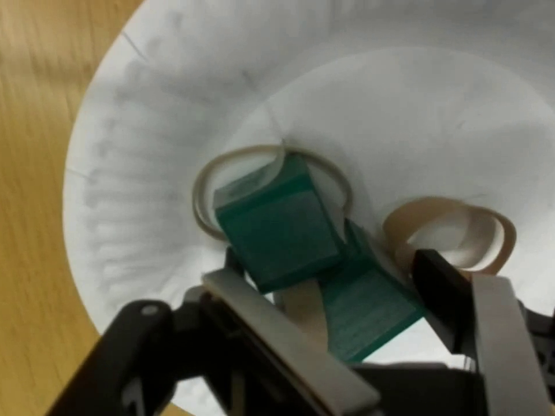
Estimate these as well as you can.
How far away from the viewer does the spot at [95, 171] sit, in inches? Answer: 5.6
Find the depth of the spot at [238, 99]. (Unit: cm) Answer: 13.7
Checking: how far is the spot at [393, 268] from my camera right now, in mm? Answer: 153
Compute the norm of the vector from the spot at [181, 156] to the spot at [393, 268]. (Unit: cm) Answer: 8.4
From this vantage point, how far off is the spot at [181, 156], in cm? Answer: 14.5
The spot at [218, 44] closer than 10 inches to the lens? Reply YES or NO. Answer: YES.
